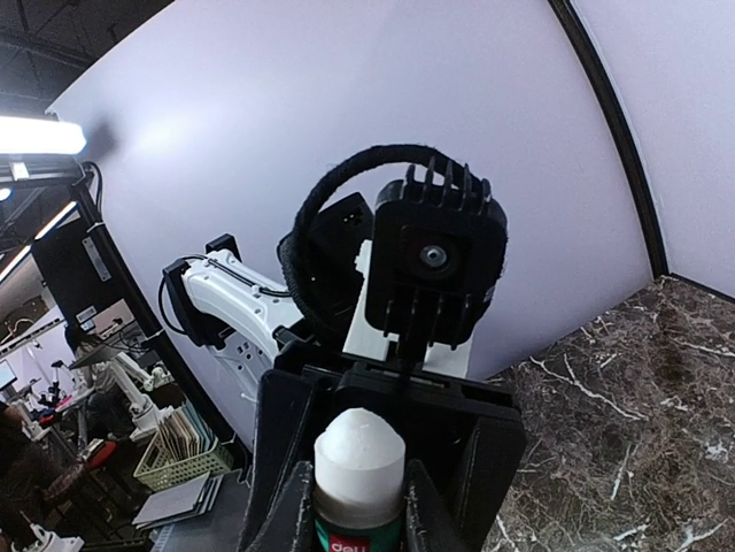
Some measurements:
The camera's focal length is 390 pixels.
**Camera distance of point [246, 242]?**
Point [246, 242] lies at roughly 27.2 inches from the camera.

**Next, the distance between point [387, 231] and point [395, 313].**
Going straight from point [387, 231] to point [395, 313] covers 1.1 inches.

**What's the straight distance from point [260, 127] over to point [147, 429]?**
The actual distance between point [260, 127] and point [147, 429] is close to 42.9 inches.

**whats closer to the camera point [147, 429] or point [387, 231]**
In the comparison between point [147, 429] and point [387, 231], the closer to the camera is point [387, 231].

